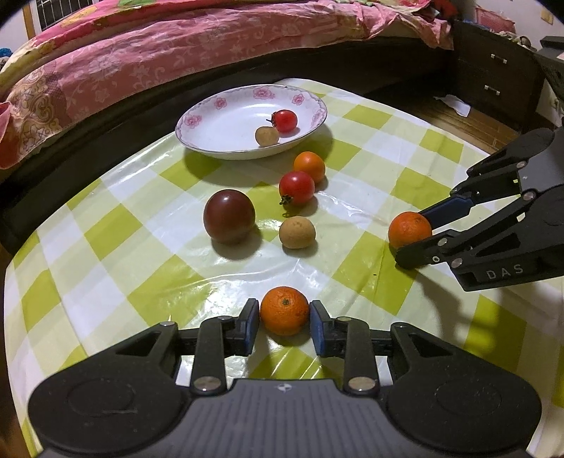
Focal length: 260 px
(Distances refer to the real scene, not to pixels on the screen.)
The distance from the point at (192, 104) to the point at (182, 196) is 17 centimetres.
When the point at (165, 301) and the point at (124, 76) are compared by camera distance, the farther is the point at (124, 76).
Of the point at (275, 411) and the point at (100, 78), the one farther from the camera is the point at (100, 78).
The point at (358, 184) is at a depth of 24 centimetres.
